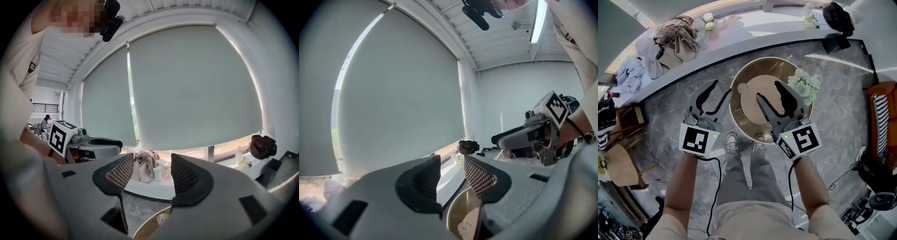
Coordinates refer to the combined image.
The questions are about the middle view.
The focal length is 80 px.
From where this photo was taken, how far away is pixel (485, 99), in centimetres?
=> That's 232 cm.
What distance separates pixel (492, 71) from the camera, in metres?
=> Estimated at 2.14 m.
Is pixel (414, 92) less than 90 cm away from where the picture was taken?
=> yes
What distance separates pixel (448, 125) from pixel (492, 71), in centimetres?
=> approx 253 cm
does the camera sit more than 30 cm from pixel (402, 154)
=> yes
